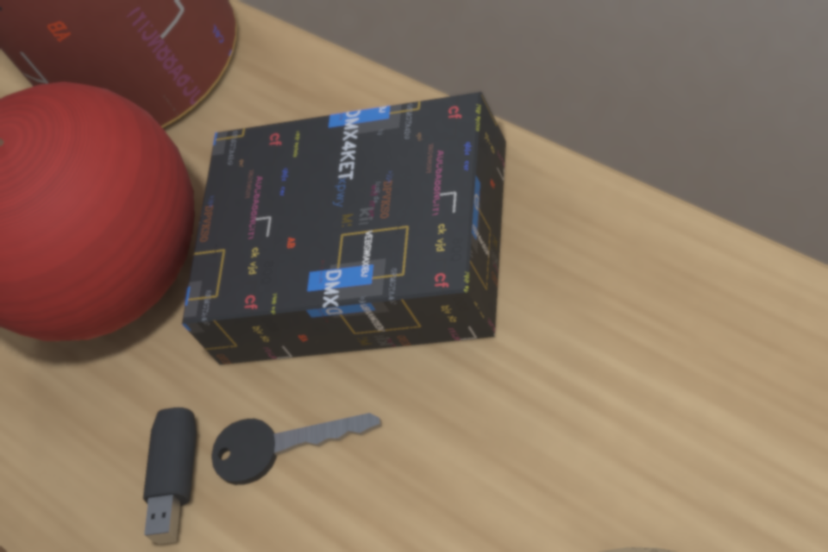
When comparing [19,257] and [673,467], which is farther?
[19,257]

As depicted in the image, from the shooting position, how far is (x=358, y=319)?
1.516 feet

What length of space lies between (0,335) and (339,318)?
136mm

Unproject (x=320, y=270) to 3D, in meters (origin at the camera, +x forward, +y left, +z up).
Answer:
(0.464, 0.027, 0.002)

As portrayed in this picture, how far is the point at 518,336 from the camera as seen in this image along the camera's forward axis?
0.463 m

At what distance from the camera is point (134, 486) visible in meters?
0.482

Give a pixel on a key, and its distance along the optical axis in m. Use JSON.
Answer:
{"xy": [266, 444], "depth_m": 0.470}

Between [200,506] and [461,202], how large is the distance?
0.389ft

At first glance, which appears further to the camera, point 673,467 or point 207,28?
point 207,28

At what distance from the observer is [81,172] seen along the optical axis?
0.462 meters

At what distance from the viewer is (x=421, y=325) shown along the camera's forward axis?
1.516 ft

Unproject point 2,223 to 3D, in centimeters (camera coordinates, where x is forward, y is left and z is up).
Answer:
(46.0, 12.0, 1.5)

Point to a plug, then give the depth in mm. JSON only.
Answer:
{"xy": [169, 472], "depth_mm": 467}

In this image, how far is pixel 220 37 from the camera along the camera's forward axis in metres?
0.551

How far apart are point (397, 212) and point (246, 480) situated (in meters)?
0.090

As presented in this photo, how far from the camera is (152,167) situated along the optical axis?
0.476m

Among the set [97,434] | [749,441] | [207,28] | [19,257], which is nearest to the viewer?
[749,441]

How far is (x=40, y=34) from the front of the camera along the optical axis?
0.508 metres
